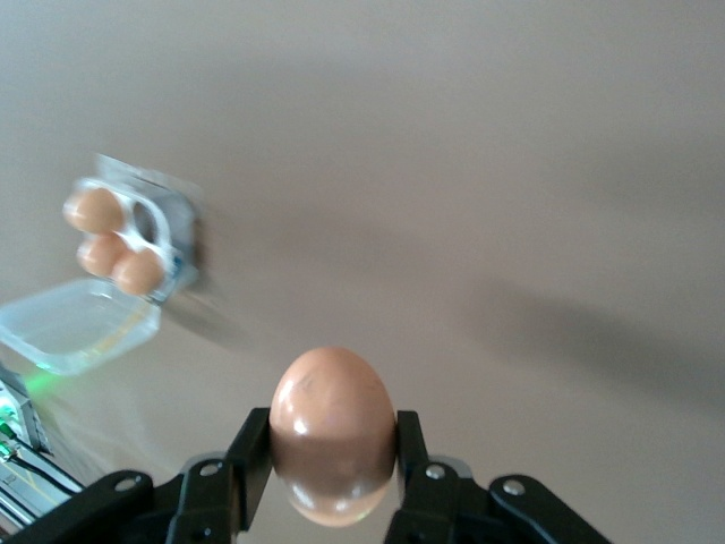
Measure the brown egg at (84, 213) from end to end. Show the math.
True span: about 4.5 cm
Endpoints: (65, 218), (120, 206)
Span in pixels = sqrt((120 - 65)^2 + (218 - 206)^2) = 56 px
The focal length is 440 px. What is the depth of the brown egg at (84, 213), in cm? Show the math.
Depth = focal length * true span / span in pixels = 440 * 4.5 / 56 = 35.4 cm
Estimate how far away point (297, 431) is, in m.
0.138
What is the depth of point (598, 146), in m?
0.218
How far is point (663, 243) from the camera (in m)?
0.221
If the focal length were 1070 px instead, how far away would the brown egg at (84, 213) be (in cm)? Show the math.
Depth = focal length * true span / span in pixels = 1070 * 4.5 / 56 = 86.0 cm
